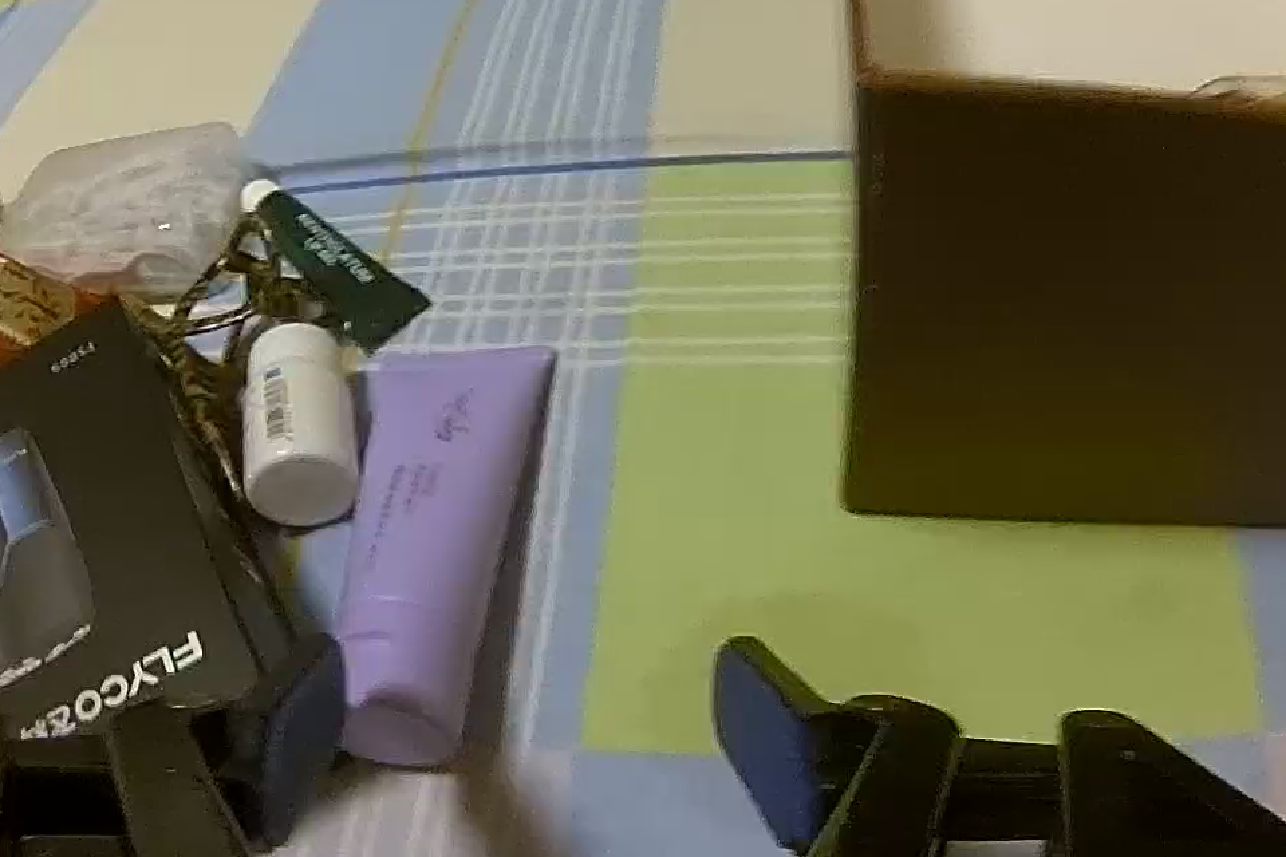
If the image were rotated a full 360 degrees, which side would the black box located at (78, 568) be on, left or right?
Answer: left
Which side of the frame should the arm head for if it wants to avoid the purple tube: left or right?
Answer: right
